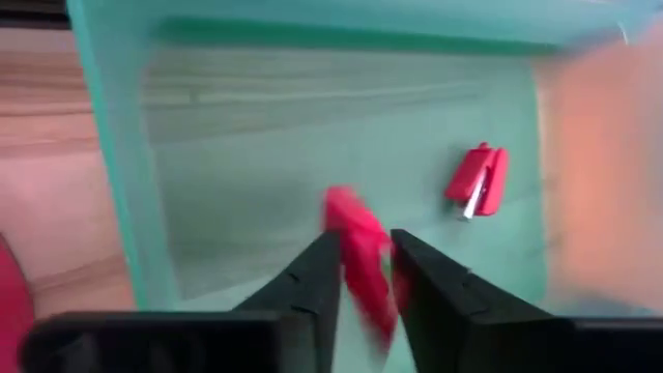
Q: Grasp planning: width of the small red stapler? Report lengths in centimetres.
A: 2.7 centimetres
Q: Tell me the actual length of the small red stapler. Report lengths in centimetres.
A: 4.5 centimetres
